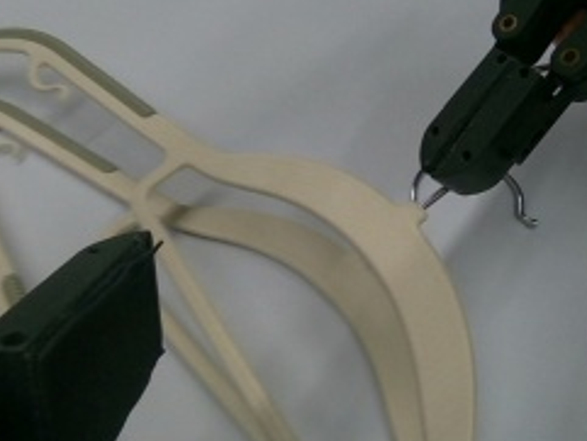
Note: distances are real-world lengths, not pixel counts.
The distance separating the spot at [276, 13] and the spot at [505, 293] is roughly 20.2 cm.
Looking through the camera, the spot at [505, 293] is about 19.6 cm away.
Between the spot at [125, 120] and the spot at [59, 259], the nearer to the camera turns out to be the spot at [59, 259].
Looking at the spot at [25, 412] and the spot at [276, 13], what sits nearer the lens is the spot at [25, 412].
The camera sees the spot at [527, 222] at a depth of 21.4 cm.
